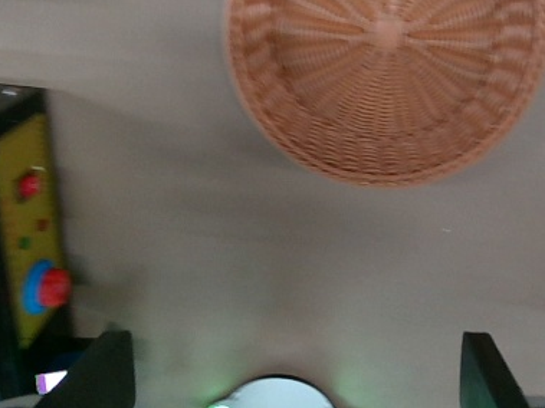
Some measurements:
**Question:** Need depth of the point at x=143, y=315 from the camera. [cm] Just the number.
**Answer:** 73.6

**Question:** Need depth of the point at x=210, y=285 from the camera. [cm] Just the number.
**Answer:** 70.2

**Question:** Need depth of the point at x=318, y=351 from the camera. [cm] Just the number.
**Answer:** 73.2

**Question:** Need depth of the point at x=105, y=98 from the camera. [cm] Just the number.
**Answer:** 60.4

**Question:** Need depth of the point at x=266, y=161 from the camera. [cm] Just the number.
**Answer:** 61.5

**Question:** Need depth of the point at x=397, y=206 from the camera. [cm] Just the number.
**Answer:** 62.1

